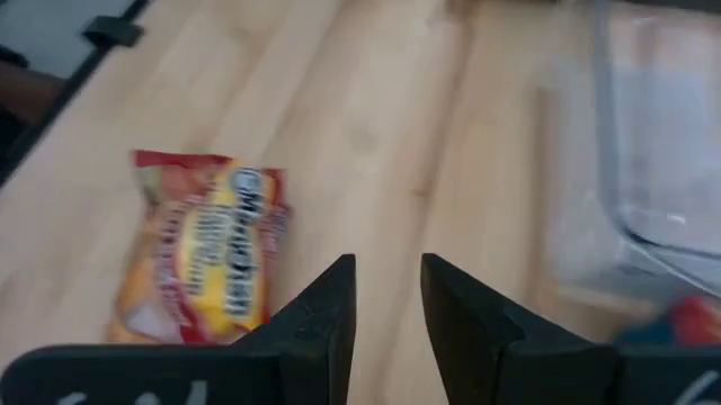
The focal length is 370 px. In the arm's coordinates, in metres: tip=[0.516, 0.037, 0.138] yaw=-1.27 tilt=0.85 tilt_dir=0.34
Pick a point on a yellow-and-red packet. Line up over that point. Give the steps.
Yellow-and-red packet: pixel (194, 294)
Spot straight below the gripper: (386, 335)
Error right in the picture ≈ -0.105 m
Error up in the picture ≈ 0.016 m
Picture right, in the arm's axes = (cos(yaw), sin(yaw)) = (cos(-1.27), sin(-1.27)) = (0.296, -0.955)
Picture up, in the arm's axes = (-sin(yaw), cos(yaw)) = (0.955, 0.296)
Move = error right · picture right + error up · picture up = -0.105 · (0.296, -0.955) + 0.016 · (0.955, 0.296) = (-0.016, 0.105) m
Goal = tip + move = (0.516, 0.037) + (-0.016, 0.105) = (0.500, 0.142) m
Length of the move = √((-0.016)² + 0.105²) = 0.106 m
Lined up before the move (within 0.02 m)? 0.106 ≥ 0.02, so no
